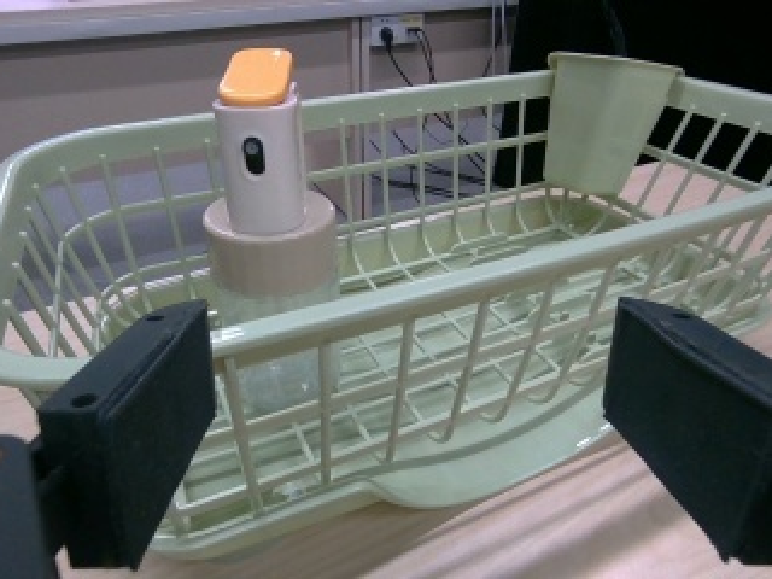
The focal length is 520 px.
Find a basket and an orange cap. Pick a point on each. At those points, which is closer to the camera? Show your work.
Basket: pixel (428, 232), depth ~ 41.5 cm
Orange cap: pixel (256, 78), depth ~ 20.2 cm
Comparison: 20.2 < 41.5
Answer: orange cap
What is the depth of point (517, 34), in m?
1.415
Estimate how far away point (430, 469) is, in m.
0.272
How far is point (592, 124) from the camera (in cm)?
36.9
